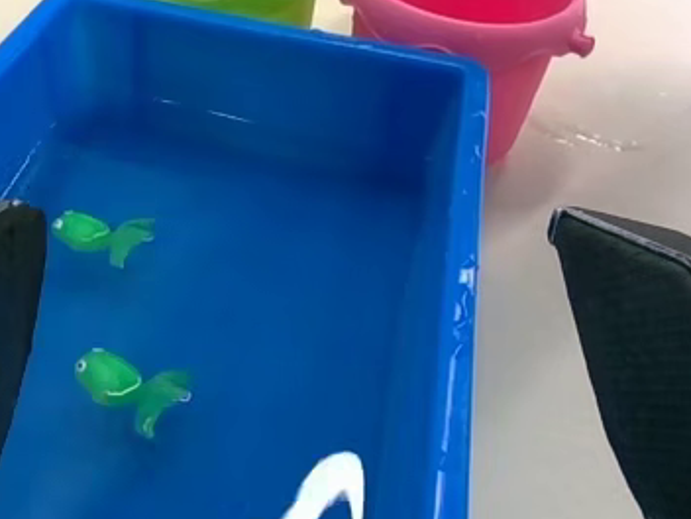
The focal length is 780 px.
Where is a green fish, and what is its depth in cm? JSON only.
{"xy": [112, 382], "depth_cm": 24.2}
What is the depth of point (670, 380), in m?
0.074
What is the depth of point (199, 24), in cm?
32.2
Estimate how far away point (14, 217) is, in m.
0.086
